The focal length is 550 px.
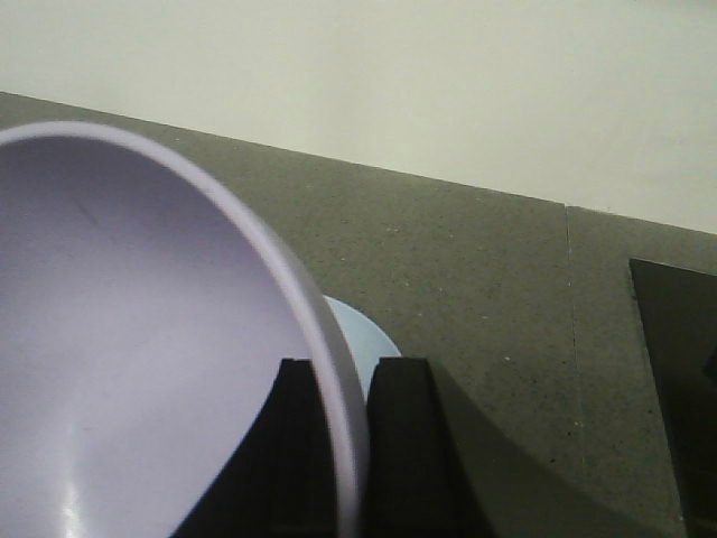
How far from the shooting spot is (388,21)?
627 mm

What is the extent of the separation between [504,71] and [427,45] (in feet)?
0.299

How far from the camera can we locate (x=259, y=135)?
2.450ft

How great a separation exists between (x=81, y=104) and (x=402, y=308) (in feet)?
1.972

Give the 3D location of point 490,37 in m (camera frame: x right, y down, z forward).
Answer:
(0.144, -0.232, 0.606)

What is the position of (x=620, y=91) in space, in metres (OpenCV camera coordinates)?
(0.280, -0.170, 0.597)

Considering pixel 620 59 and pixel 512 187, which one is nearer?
pixel 620 59

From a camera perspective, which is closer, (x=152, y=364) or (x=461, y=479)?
(x=461, y=479)

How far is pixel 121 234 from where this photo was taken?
0.138m

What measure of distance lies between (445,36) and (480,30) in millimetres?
38

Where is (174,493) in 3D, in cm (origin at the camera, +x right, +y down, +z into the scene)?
(-4.8, 6.3, 14.4)

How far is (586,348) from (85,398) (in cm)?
41.2

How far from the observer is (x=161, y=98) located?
29.93 inches

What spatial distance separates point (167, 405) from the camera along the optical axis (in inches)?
5.95

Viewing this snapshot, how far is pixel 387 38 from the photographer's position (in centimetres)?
63.6

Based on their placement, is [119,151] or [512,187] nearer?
[119,151]

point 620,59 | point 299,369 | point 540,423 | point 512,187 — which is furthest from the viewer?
point 512,187

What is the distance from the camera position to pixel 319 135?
722 millimetres

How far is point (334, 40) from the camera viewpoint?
655 mm

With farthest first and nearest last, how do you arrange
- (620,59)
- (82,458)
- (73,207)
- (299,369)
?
(620,59)
(82,458)
(73,207)
(299,369)

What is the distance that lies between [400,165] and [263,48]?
22.1 cm

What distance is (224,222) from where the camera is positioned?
4.99 inches

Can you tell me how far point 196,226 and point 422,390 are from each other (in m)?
0.066
